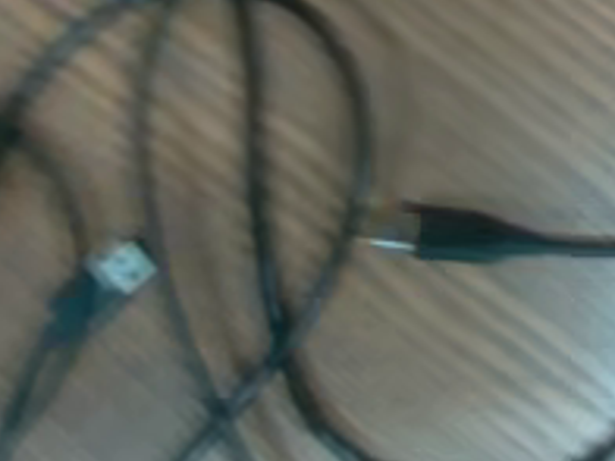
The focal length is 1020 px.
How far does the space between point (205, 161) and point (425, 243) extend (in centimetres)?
6.9

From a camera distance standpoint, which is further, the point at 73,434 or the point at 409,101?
the point at 73,434

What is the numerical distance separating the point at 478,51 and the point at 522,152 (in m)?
0.033

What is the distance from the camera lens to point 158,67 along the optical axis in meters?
0.318

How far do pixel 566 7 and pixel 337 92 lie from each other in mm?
73

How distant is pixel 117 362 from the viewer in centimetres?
32.2

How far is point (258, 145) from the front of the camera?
1.024 ft

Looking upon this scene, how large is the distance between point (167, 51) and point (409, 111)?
7.3 centimetres

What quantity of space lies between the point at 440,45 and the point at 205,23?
69mm

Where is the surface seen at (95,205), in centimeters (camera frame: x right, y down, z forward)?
(-5.9, -0.8, 32.2)

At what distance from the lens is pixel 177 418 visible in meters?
0.319

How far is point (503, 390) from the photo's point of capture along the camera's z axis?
0.982ft

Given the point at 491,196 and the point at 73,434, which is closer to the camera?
the point at 491,196

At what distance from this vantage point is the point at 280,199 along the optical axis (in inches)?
12.25

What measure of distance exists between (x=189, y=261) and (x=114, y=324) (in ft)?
0.092

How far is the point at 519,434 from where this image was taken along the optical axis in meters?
0.299

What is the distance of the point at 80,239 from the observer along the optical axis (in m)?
0.323

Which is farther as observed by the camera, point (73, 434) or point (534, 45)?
point (73, 434)

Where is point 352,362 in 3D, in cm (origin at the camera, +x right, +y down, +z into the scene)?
(1.4, 3.8, 30.8)

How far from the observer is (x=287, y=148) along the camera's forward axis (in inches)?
12.23

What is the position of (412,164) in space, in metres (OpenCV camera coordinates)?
(0.031, -0.020, 0.303)
